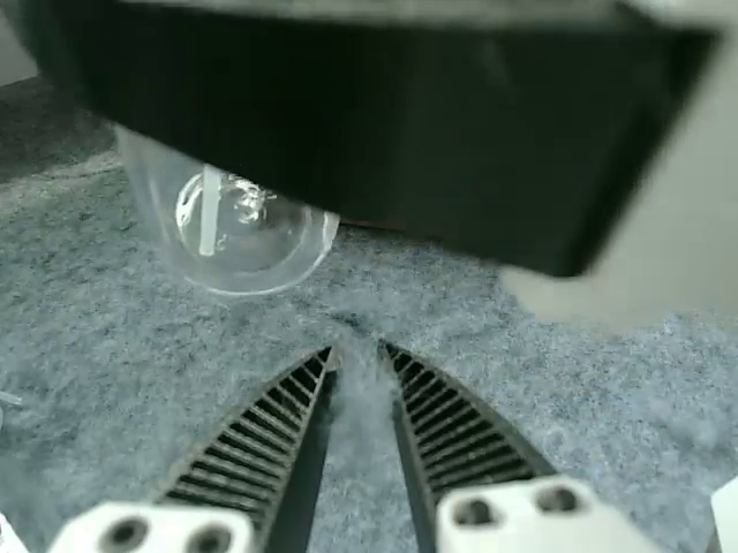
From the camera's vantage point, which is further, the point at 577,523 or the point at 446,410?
the point at 446,410

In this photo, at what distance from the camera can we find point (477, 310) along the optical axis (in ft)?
0.847

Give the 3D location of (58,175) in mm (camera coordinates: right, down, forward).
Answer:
(-190, -61, 321)

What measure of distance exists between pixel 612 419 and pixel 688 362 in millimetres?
54

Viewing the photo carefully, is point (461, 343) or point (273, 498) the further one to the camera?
point (461, 343)

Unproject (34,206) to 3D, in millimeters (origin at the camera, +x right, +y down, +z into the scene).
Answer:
(-192, -39, 300)

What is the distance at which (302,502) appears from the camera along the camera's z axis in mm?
98

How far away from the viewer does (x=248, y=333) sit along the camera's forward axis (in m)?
0.243

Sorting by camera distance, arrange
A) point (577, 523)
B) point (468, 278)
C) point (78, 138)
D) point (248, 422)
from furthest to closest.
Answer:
point (78, 138) → point (468, 278) → point (248, 422) → point (577, 523)

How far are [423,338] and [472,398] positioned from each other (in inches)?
5.47

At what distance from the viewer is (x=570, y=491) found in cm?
7.9

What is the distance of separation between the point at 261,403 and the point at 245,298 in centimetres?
15.8

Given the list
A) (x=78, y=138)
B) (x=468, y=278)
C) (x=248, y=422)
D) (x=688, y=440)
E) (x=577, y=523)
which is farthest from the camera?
(x=78, y=138)

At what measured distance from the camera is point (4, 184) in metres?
0.312

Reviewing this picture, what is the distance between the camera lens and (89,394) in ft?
0.715

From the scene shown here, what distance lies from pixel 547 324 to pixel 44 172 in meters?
0.308

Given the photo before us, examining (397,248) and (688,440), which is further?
(397,248)

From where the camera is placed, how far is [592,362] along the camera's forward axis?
23.9 cm

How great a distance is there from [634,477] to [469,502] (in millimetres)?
159

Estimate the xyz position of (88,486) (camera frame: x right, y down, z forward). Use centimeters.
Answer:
(-10.3, 7.8, 19.2)

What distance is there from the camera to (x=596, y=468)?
0.204 m

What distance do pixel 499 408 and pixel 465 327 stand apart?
0.044 meters

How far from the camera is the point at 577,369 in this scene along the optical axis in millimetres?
236
